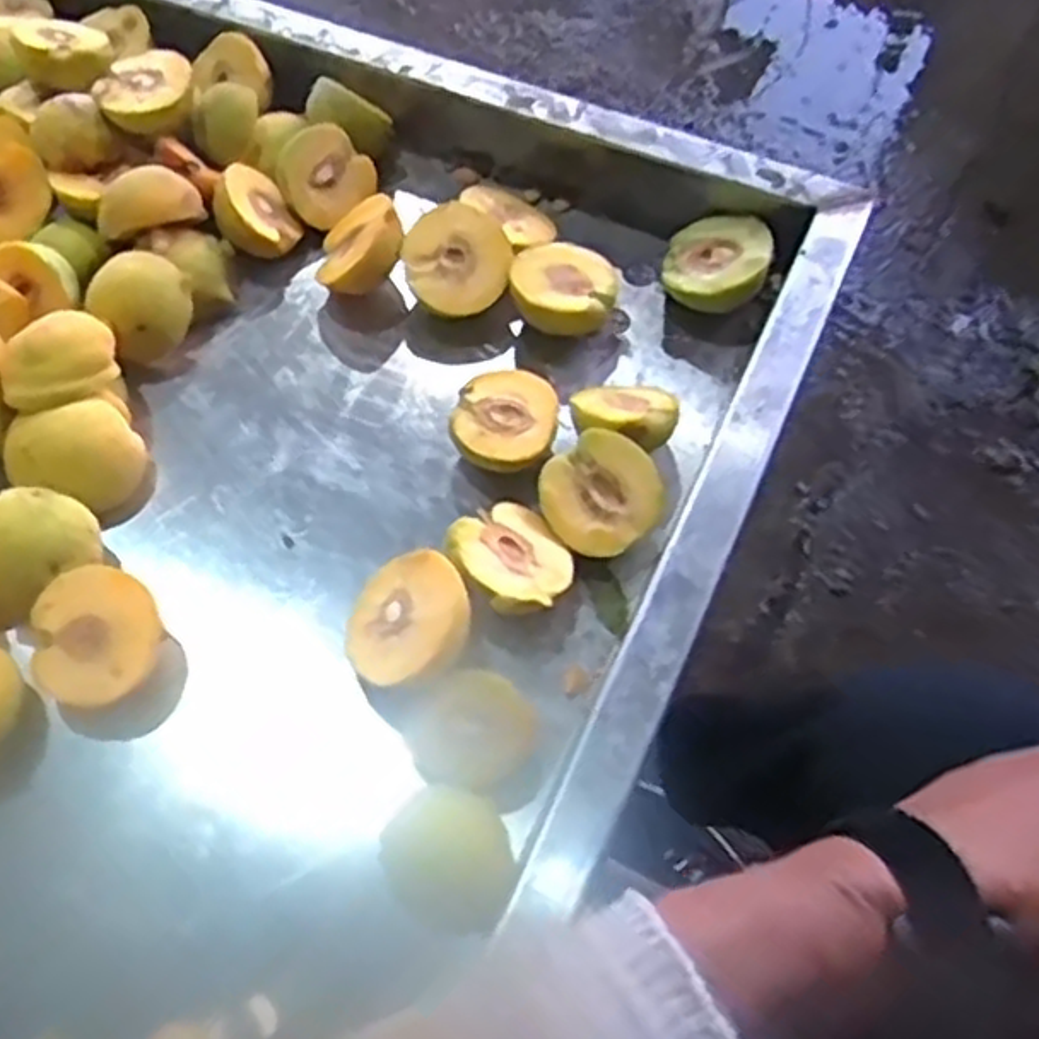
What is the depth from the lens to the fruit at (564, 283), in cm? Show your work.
Edge pixels: (508, 286), (620, 286)
True size across the line of sight ≈ 6.2 cm
Size in pixels = 620 - 508 = 112 px
Focal length ≈ 1020 px
Distance = focal length × true size / size in pixels = 1020 × 6.2 / 112 = 56.5 cm
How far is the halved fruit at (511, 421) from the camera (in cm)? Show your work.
Edge pixels: (449, 421), (559, 421)
True size across the line of sight ≈ 5.7 cm
Size in pixels = 559 - 449 = 110 px
Distance = focal length × true size / size in pixels = 1020 × 5.7 / 110 = 52.9 cm
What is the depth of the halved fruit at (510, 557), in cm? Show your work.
Edge pixels: (472, 516), (551, 608)
True size across the line of sight ≈ 5.7 cm
Size in pixels = √((551 - 472)² + (608 - 516)²) = 121 px
Distance = focal length × true size / size in pixels = 1020 × 5.7 / 121 = 48.0 cm
